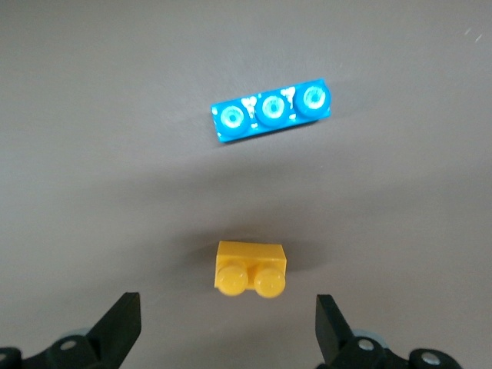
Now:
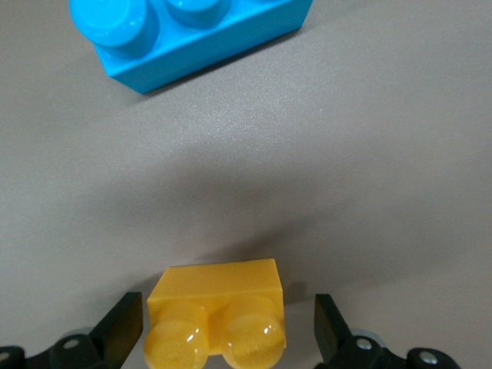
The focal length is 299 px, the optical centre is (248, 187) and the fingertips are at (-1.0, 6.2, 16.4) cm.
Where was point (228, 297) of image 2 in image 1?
[258, 260]
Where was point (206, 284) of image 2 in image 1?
[245, 251]
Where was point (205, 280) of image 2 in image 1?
[244, 250]
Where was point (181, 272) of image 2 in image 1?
[229, 244]
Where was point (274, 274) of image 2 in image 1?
[281, 252]
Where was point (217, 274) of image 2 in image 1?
[251, 248]
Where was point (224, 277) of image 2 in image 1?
[255, 250]
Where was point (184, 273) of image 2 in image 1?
[231, 244]
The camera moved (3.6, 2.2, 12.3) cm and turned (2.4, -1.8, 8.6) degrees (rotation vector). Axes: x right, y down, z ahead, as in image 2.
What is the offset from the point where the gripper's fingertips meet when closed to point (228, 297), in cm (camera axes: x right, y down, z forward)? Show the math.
Same point in image 1: (258, 260)
Lens distortion: small
With the camera's turn undone = (258, 260) rotated by (-2.4, 1.8, -8.6) degrees = (279, 270)
Disparity in x = 279 - 228 = 51 px
Pixels from centre = 279 - 248 = 31 px
Depth = (focal length * move right - pixels from centre * move ahead) / disparity = (299 * 3.6 - 31 * 12.3) / 51 = (1076.4 - 381.3) / 51 = 695.1 / 51 = 13.6 cm
Right of the camera = (x - centre x) * depth / focal length = (228 - 248) * 13.6 / 299 = -0.9 cm
Down from the camera = (y - centre y) * depth / focal length = (297 - 187) * 13.6 / 299 = 5.0 cm
From the fingertips = (right, down, depth) - fingertips = (-0.9, 5.0, 13.6) - (-1.0, 6.2, 16.4) = (0.1, -1.2, -2.8) cm
Between the fingers? maybe
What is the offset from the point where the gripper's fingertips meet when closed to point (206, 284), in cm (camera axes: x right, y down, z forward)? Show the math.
Same point in image 1: (245, 251)
Lens distortion: small
With the camera's turn undone = (245, 251) rotated by (-2.4, 1.8, -8.6) degrees = (265, 263)
Disparity in x = 265 - 206 = 59 px
Pixels from centre = 265 - 248 = 17 px
Depth = (focal length * move right - pixels from centre * move ahead) / disparity = (299 * 3.6 - 17 * 12.3) / 59 = (1076.4 - 209.1) / 59 = 867.3 / 59 = 14.7 cm
Right of the camera = (x - centre x) * depth / focal length = (206 - 248) * 14.7 / 299 = -2.1 cm
Down from the camera = (y - centre y) * depth / focal length = (284 - 187) * 14.7 / 299 = 4.8 cm
From the fingertips = (right, down, depth) - fingertips = (-2.1, 4.8, 14.7) - (-1.0, 6.2, 16.4) = (-1.1, -1.4, -1.7) cm
Between the fingers? maybe
